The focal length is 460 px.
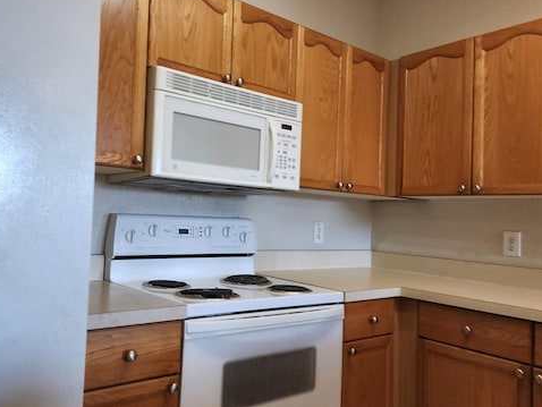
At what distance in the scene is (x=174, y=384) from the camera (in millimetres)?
1338

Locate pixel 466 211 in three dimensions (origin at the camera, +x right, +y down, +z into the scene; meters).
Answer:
(0.98, 0.04, 2.39)

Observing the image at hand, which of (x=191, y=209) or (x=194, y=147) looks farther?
(x=191, y=209)

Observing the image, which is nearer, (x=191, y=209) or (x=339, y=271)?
(x=191, y=209)

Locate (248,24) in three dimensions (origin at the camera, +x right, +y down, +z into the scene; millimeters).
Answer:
(-92, -729, 1878)

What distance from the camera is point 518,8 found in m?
2.28

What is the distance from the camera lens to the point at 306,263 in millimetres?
2480

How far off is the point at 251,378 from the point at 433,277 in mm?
1268

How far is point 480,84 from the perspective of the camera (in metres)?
2.08

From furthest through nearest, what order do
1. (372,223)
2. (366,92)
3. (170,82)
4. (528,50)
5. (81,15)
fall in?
(372,223)
(366,92)
(528,50)
(170,82)
(81,15)

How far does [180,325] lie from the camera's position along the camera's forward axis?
1360 millimetres

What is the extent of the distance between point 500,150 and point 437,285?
2.09ft

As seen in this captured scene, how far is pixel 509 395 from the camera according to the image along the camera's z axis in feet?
5.48

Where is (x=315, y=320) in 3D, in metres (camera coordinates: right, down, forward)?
(0.16, 0.42, 1.67)

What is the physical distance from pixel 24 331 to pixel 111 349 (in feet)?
1.29

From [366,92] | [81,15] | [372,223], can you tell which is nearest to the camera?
[81,15]

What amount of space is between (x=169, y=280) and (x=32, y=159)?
1059 mm

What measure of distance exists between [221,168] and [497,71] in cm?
126

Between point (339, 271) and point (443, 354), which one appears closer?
point (443, 354)

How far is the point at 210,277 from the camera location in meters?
2.01

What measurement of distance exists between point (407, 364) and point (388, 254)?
0.82 m

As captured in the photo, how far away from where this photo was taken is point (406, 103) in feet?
7.73

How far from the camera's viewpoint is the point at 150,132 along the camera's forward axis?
157cm
